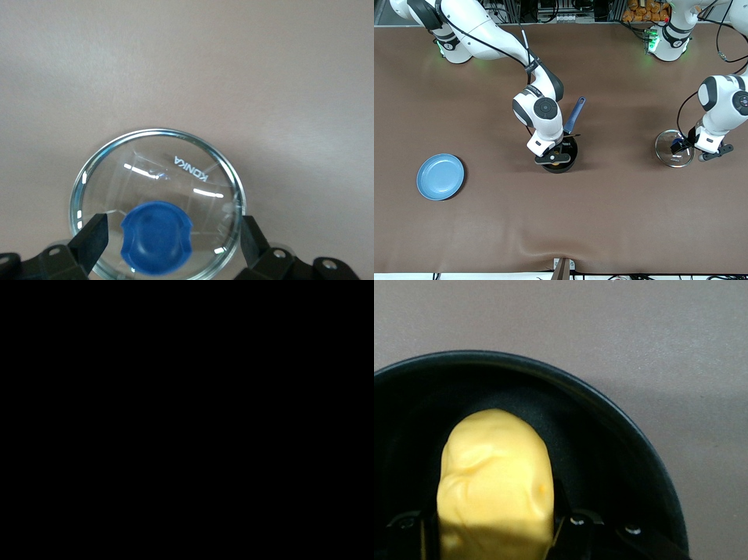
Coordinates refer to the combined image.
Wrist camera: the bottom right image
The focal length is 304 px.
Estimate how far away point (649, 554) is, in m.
0.093
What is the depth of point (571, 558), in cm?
8.6
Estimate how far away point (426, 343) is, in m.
0.203
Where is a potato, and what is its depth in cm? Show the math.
Position in the image: (496, 485)
Edges: (437, 489), (553, 489)
Size in pixels = 553 − 437 = 116 px
Real size ≈ 4.6 cm
Distance from the camera = focal length × real size / size in pixels = 304 × 4.6 / 116 = 12.1 cm
